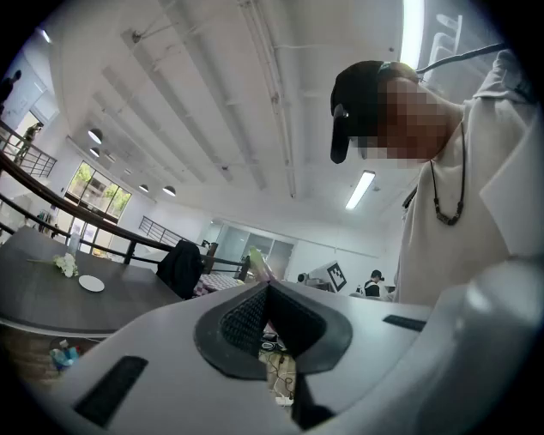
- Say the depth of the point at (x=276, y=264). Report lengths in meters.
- That's 4.997 meters.
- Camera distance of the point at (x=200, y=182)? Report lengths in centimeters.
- Roughly 499.7 centimeters from the viewpoint.
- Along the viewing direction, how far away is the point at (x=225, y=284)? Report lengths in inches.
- Somewhere near 68.0 inches.
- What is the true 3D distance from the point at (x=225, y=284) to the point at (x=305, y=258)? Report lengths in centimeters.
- Close to 227.1 centimeters.
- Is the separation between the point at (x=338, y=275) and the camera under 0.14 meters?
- no
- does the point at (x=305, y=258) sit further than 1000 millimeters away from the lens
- yes
